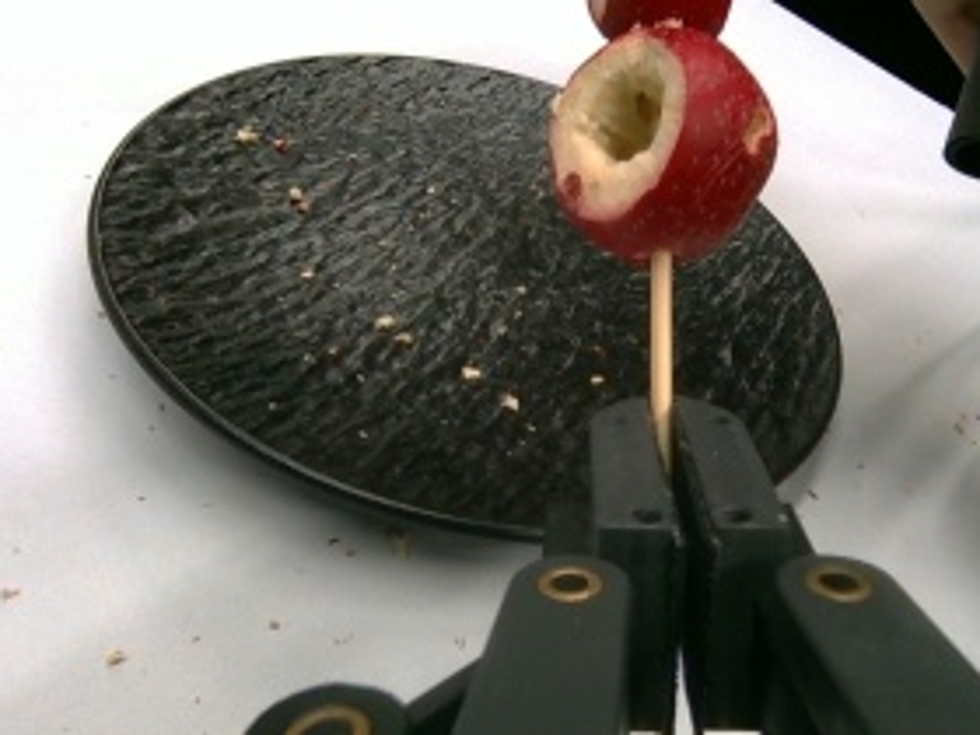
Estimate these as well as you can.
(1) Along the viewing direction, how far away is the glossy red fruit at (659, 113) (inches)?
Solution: From the lens, the glossy red fruit at (659, 113) is about 3.6 inches away.
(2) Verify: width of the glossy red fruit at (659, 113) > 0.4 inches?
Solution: Yes.
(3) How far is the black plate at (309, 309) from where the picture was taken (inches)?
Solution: The depth of the black plate at (309, 309) is 7.6 inches.
